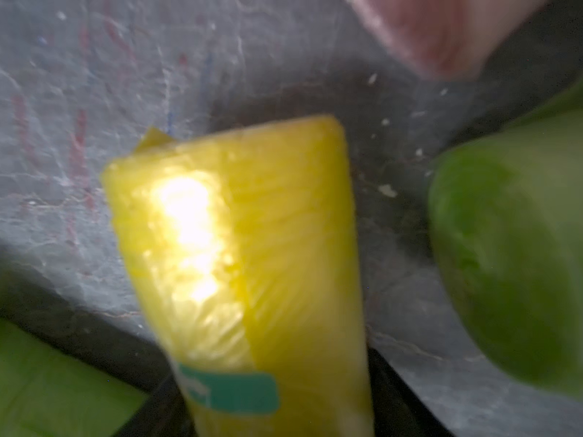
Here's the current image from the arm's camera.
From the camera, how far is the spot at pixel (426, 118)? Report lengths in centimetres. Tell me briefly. The camera sees the spot at pixel (426, 118) at a depth of 6.9 centimetres.
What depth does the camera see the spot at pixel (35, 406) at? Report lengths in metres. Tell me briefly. Measured from the camera, the spot at pixel (35, 406) is 0.093 metres away.
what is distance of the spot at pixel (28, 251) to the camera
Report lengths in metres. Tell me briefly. The spot at pixel (28, 251) appears at a camera distance of 0.090 metres.
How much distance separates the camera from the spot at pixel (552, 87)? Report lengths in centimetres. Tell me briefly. Looking through the camera, the spot at pixel (552, 87) is about 6.4 centimetres away.
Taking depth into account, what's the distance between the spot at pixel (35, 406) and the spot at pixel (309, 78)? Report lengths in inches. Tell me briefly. Going straight from the spot at pixel (35, 406) to the spot at pixel (309, 78) covers 5.9 inches.
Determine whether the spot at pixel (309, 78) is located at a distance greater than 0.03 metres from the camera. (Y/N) Y
